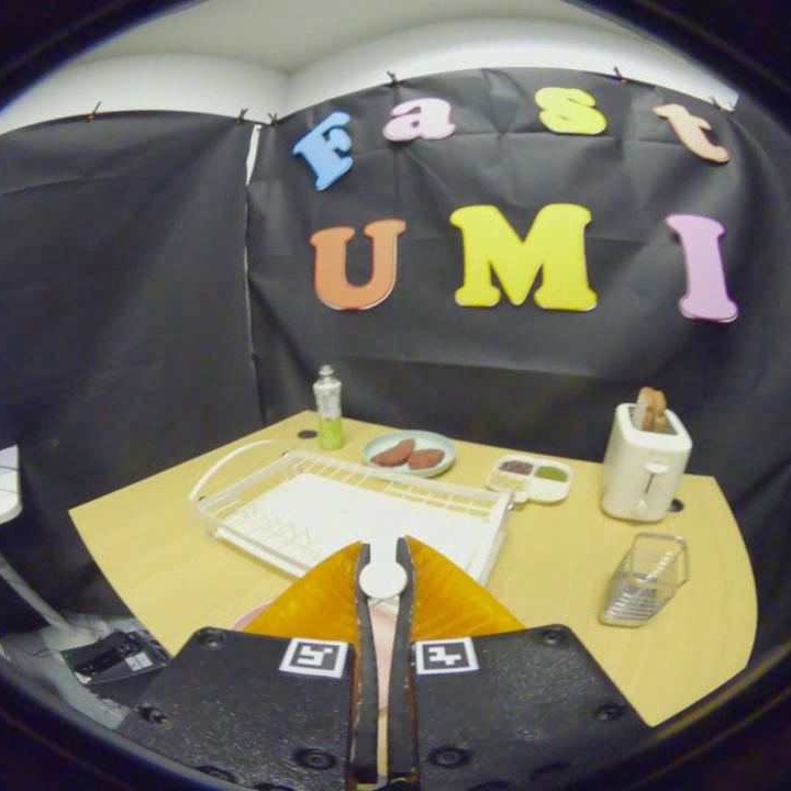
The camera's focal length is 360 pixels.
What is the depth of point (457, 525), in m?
0.48
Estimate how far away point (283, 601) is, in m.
0.09
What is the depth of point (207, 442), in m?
1.03
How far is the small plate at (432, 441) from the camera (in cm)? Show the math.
Real size ≈ 20.0 cm
Edges: (367, 442), (454, 460)
Size in the image = √((454 - 367)² + (460 - 442)²) = 89 px
Depth = focal length × real size / size in the image = 360 × 20.0 / 89 = 80.9 cm
